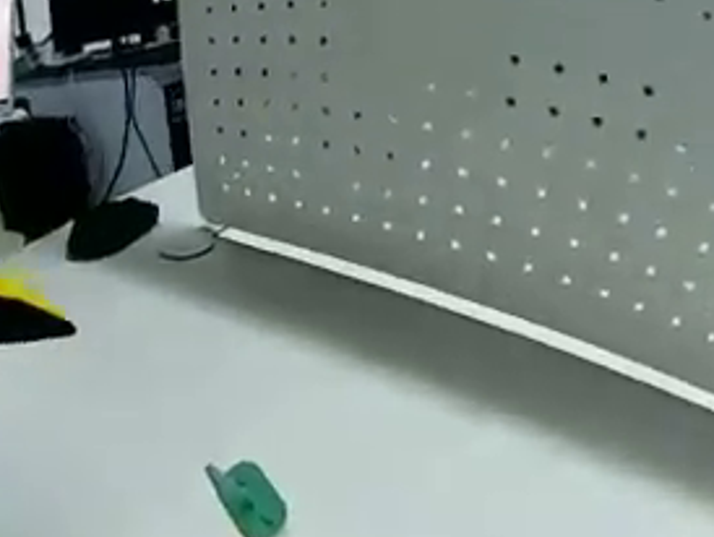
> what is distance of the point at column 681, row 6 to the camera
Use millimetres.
It's 229 mm away.
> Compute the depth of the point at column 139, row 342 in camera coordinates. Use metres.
Roughly 0.348 m.
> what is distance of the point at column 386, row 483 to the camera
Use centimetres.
The depth is 25.1 cm.
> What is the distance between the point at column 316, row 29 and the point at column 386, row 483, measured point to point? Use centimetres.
Somewhere around 28.7 cm.
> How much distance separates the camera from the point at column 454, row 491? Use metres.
Around 0.247 m.
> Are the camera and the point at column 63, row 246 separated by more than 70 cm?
no
